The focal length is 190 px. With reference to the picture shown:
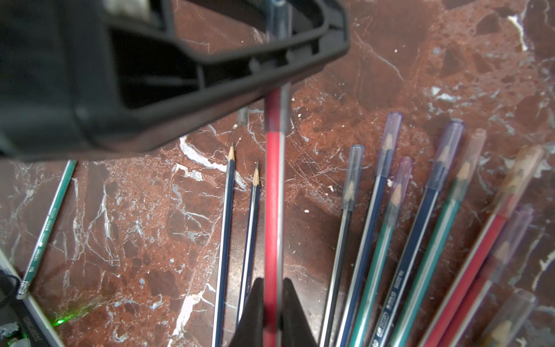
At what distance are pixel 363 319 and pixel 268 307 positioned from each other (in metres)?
0.091

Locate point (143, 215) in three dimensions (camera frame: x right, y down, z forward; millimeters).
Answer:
(-129, 38, 196)

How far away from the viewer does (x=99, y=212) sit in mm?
212

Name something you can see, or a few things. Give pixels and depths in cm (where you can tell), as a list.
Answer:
- green pencil (48,222): 22.1 cm
- red pencil (272,210)
- translucent cap (277,114): 6.5 cm

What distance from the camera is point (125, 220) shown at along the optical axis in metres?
0.201

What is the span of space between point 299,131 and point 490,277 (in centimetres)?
14.8

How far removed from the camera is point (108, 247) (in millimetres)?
202

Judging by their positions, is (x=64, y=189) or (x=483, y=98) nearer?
(x=483, y=98)

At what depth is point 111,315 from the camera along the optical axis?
0.189m

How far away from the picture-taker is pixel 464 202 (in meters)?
0.129

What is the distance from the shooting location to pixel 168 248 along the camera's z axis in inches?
7.21

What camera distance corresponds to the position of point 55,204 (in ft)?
0.733

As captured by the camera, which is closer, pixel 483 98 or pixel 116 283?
pixel 483 98

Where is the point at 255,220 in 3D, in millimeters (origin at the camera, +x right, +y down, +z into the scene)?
(-13, 35, 163)

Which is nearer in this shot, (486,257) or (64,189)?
(486,257)

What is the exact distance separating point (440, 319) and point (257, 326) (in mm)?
125

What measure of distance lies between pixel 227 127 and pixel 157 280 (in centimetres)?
14.8

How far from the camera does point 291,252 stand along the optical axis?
0.503 feet
